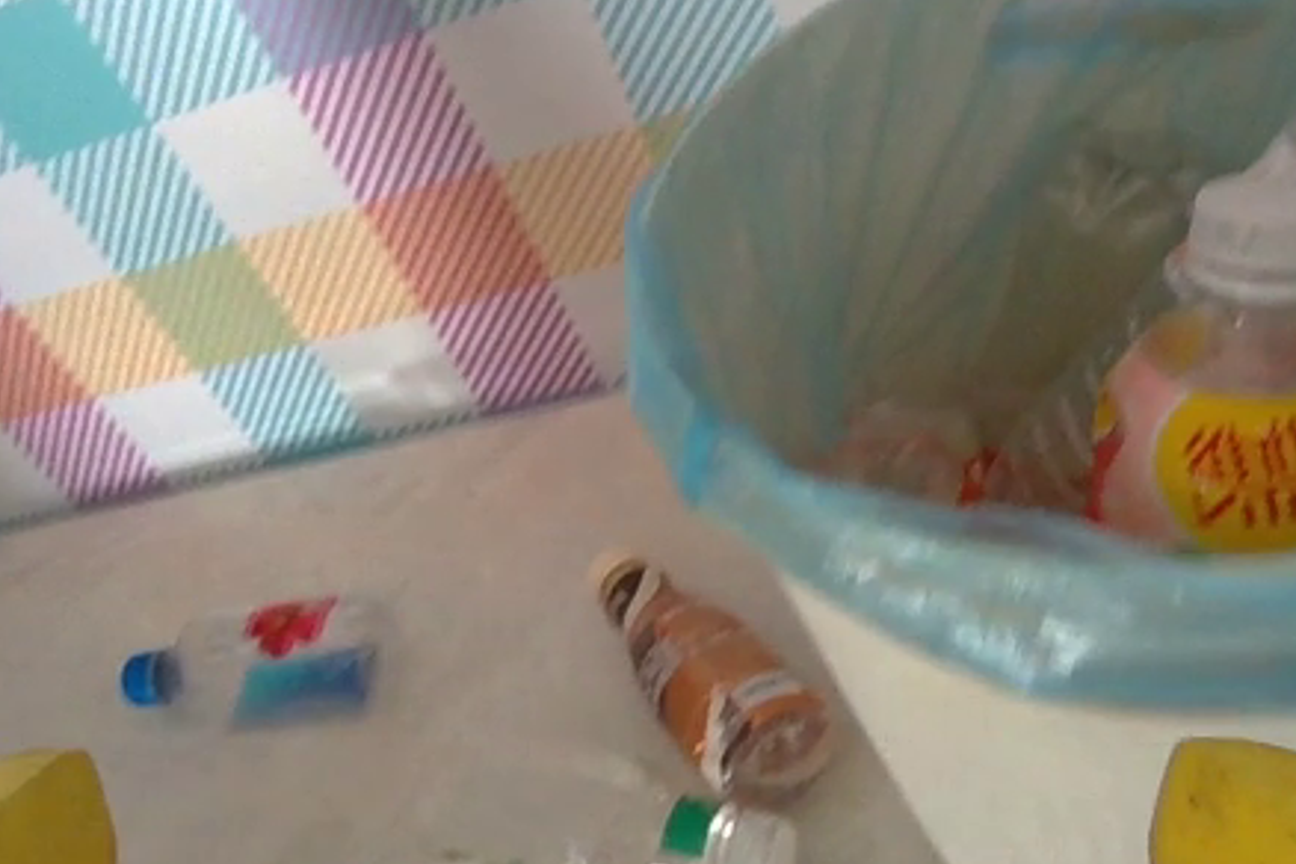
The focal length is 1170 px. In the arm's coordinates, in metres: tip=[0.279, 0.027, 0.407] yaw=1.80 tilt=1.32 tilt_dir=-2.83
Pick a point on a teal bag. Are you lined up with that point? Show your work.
Teal bag: pixel (980, 545)
Spot straight below the gripper: below the image
Offset right in the image ≈ 0.038 m
Offset up in the image ≈ 0.091 m
Image right, in the arm's axes = (cos(yaw), sin(yaw)) = (cos(1.80), sin(1.80)) = (-0.227, 0.974)
Image up, in the arm's axes = (-sin(yaw), cos(yaw)) = (-0.974, -0.227)
Move = offset right × image right + offset up × image up = 0.038 × (-0.227, 0.974) + 0.091 × (-0.974, -0.227) = (-0.097, 0.016) m
New position = tip + move = (0.279, 0.027) + (-0.097, 0.016) = (0.182, 0.043) m
Distance to move = √((-0.097)² + 0.016²) = 0.098 m
Lined up (within 0.02 m)? 0.098 ≥ 0.02, so no
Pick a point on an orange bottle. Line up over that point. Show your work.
Orange bottle: pixel (1238, 430)
Spot straight below the gripper: below the image
Offset right in the image ≈ 0.100 m
Offset up in the image ≈ 0.138 m
Image right, in the arm's axes = (cos(yaw), sin(yaw)) = (cos(1.80), sin(1.80)) = (-0.227, 0.974)
Image up, in the arm's axes = (-sin(yaw), cos(yaw)) = (-0.974, -0.227)
Move = offset right × image right + offset up × image up = 0.100 × (-0.227, 0.974) + 0.138 × (-0.974, -0.227) = (-0.157, 0.066) m
New position = tip + move = (0.279, 0.027) + (-0.157, 0.066) = (0.122, 0.093) m
Distance to move = √((-0.157)² + 0.066²) = 0.170 m
Lined up before the move (within 0.02 m)? 0.170 ≥ 0.02, so no
